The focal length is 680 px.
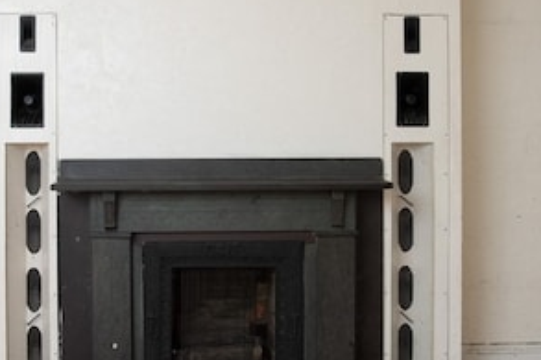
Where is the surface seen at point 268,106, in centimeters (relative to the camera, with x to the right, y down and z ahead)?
(-1, -35, 319)

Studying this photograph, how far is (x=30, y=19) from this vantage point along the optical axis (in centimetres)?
307

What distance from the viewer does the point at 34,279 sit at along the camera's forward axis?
10.6ft

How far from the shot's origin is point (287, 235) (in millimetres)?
3190

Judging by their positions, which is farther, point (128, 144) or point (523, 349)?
point (523, 349)

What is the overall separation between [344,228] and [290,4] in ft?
3.51

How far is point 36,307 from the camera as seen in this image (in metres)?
3.24

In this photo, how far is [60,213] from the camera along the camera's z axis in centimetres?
316

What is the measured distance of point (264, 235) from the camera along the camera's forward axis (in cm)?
318

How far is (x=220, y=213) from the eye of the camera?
10.3 ft

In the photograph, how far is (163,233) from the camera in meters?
3.14

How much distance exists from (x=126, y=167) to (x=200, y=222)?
16.8 inches

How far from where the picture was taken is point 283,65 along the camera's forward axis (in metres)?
3.19

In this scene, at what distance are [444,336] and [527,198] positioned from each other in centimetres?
91

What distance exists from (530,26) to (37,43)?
251cm

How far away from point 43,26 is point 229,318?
64.4 inches

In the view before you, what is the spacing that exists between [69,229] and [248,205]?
2.82 feet

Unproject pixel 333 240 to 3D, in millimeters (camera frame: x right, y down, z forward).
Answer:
(285, 281, 3202)

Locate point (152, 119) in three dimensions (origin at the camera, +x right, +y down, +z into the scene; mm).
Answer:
(-555, -285, 3137)

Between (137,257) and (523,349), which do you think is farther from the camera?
(523,349)
